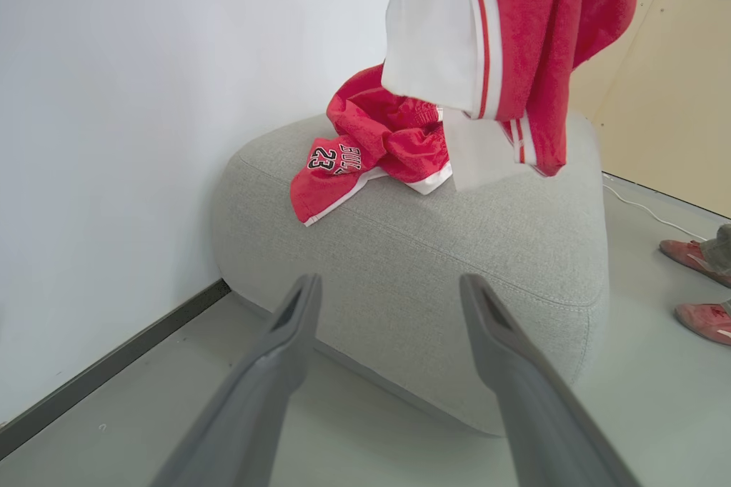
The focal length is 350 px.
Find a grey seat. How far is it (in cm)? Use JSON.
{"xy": [440, 265], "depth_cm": 38.7}
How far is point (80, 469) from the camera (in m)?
0.399
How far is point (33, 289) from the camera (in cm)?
36.8
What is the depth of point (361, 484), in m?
0.471
